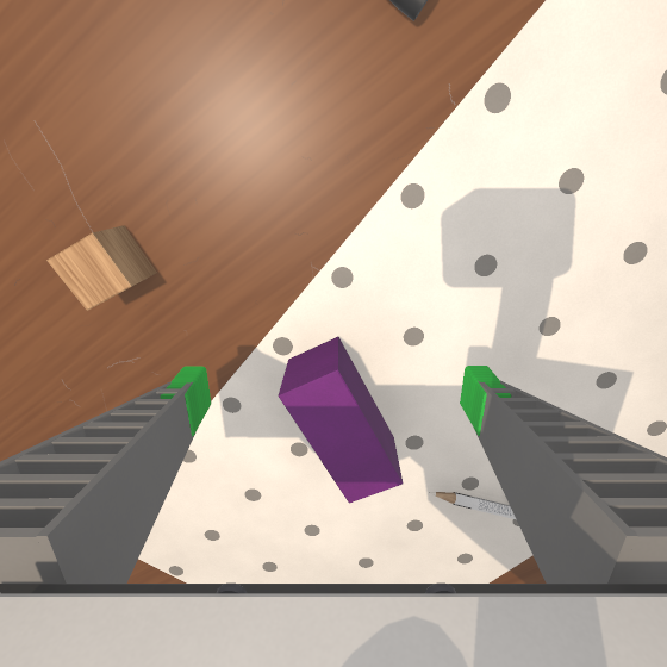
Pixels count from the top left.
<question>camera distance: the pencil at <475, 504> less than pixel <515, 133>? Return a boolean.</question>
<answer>False</answer>
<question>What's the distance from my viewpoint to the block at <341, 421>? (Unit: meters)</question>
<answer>~0.156 meters</answer>
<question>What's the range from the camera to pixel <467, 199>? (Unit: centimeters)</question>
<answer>~15.3 centimeters</answer>
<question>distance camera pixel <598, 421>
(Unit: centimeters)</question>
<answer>~19.4 centimeters</answer>
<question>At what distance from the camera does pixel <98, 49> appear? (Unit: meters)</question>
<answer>~0.136 meters</answer>
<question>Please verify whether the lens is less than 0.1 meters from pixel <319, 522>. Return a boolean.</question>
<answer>False</answer>
